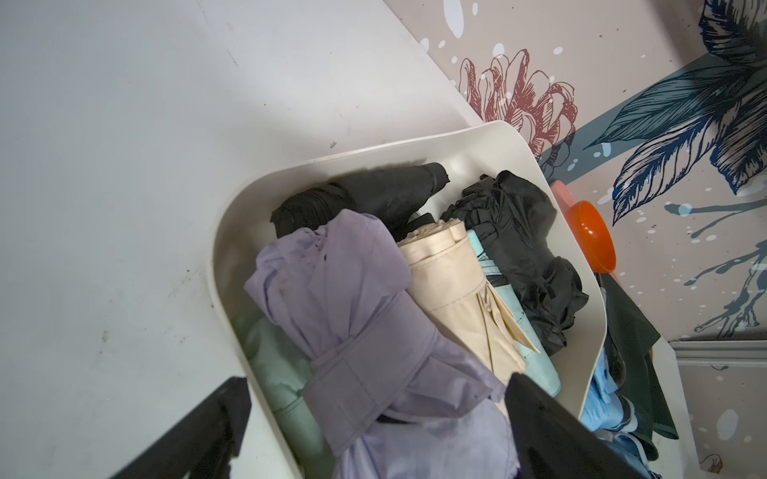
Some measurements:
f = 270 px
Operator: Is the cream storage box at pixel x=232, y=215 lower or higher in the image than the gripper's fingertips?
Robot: higher
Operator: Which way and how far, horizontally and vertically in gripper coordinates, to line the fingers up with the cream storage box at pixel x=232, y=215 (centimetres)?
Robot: left by 6.9, up by 3.8
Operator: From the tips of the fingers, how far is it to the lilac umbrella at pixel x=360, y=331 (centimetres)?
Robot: 2.7
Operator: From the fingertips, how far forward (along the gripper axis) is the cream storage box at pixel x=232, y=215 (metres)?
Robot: 0.056
